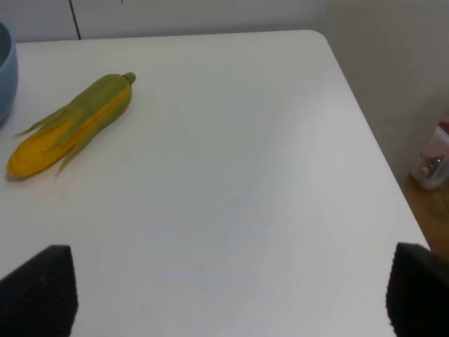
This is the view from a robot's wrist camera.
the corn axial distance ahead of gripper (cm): 37.2
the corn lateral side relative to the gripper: left
